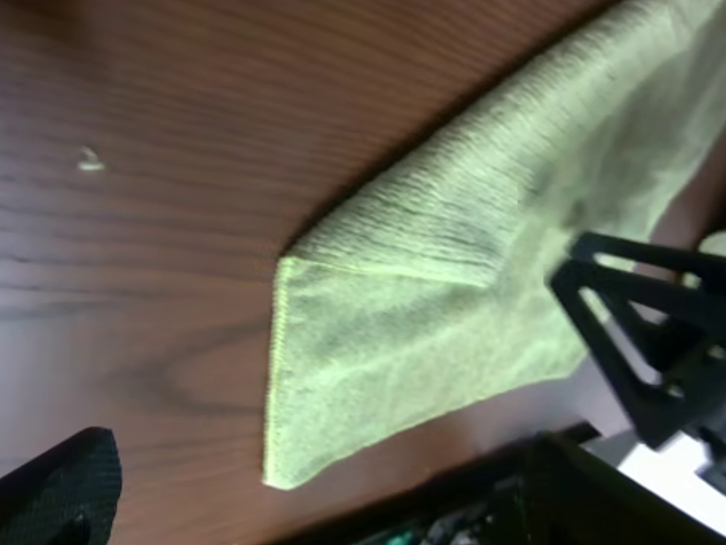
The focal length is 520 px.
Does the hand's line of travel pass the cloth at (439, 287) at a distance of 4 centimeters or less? no
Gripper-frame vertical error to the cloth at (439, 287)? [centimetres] 5.2 down
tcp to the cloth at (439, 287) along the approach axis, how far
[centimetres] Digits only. 16.4
